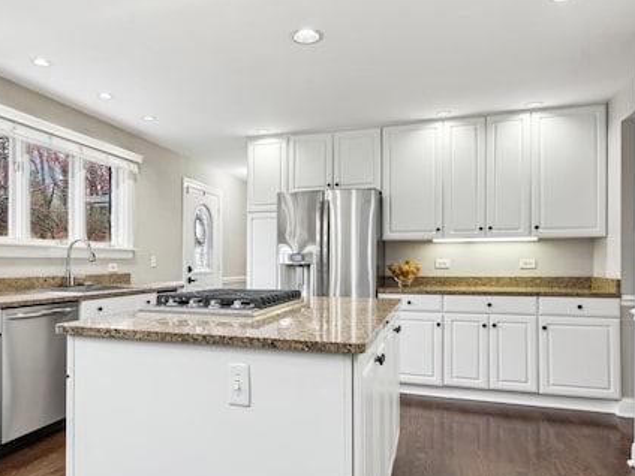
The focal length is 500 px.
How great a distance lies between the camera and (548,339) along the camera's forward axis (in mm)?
4038

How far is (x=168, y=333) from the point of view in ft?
4.89

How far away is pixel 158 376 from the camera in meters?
1.55

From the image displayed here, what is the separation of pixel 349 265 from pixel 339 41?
2.01 m

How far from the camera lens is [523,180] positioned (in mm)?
4426

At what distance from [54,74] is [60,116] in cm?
64

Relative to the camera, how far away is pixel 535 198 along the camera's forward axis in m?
4.39

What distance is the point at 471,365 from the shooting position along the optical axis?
13.7ft

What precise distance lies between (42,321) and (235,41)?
204 centimetres

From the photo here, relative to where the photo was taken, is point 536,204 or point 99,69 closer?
point 99,69

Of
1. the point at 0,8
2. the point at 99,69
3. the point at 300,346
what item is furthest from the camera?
the point at 99,69

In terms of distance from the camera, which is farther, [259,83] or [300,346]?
[259,83]

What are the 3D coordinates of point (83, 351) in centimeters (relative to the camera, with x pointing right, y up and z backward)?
(-81, -39, -163)

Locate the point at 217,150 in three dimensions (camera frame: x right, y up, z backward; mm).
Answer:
(-1152, 996, -5663)

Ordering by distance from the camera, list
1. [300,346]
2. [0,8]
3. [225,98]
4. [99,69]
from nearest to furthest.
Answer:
1. [300,346]
2. [0,8]
3. [99,69]
4. [225,98]

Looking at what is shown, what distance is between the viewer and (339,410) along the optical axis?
1392 mm

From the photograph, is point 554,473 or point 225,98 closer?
point 554,473

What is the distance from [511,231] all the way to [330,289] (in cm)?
159

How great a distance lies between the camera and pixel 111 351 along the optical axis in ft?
5.23

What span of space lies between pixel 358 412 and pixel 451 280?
12.0 feet

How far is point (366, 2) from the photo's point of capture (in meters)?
2.61

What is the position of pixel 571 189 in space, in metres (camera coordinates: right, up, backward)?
(2.01, 0.38, -4.33)

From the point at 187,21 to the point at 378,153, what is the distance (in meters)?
2.44
